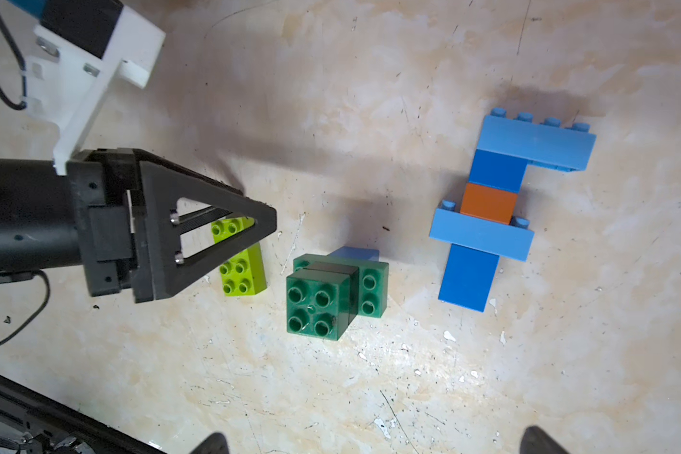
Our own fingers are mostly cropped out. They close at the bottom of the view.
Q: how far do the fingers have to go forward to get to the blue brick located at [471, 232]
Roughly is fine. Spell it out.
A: fourteen centimetres
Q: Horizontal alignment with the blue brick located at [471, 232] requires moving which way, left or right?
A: right
